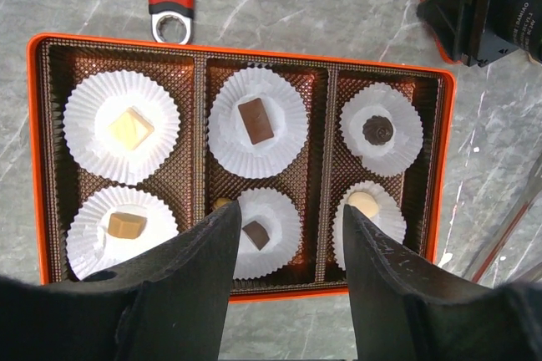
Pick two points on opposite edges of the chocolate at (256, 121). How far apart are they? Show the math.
Real span ≈ 3.5 cm
Opposite edges: (249, 102), (264, 141)
Span in pixels = √((264 − 249)² + (141 − 102)²) = 42 px
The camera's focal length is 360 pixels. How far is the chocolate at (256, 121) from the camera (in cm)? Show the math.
Distance = focal length × real span ÷ span in pixels = 360 × 3.5 ÷ 42 = 30.0 cm
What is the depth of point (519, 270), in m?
0.442
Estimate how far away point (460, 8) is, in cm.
26.3
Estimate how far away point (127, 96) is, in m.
0.284
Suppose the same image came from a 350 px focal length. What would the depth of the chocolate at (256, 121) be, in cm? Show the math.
Distance = focal length × real span ÷ span in pixels = 350 × 3.5 ÷ 42 = 29.2 cm
